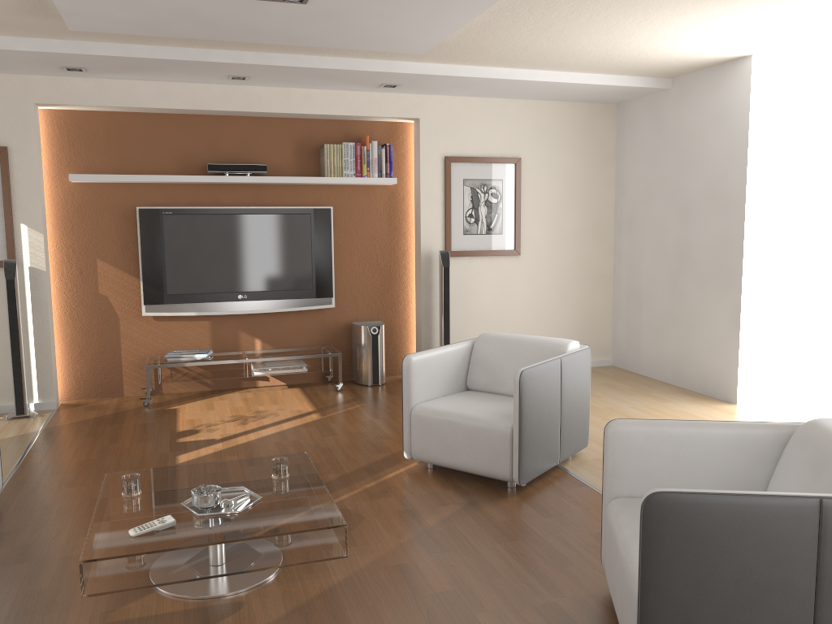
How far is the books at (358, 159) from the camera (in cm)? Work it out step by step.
Edge pixels: (358, 142), (358, 177)
True size ~ 30.4 cm
Size in the image = 177 - 142 = 35 px
Focal length ~ 720 px
Distance from the camera = focal length * true size / size in the image = 720 * 30.4 / 35 = 625.4 cm
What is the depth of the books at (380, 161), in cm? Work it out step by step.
Edge pixels: (379, 146), (380, 177)
True size ~ 26.8 cm
Size in the image = sqrt((380 - 379)**2 + (177 - 146)**2) = 31 px
Distance from the camera = focal length * true size / size in the image = 720 * 26.8 / 31 = 622.5 cm
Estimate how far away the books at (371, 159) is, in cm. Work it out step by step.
Edge pixels: (371, 144), (371, 177)
True size ~ 28.1 cm
Size in the image = 177 - 144 = 33 px
Distance from the camera = focal length * true size / size in the image = 720 * 28.1 / 33 = 613.1 cm
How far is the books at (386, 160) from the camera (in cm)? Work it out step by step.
Edge pixels: (386, 143), (387, 177)
True size ~ 30.1 cm
Size in the image = sqrt((387 - 386)**2 + (177 - 143)**2) = 34 px
Distance from the camera = focal length * true size / size in the image = 720 * 30.1 / 34 = 637.4 cm
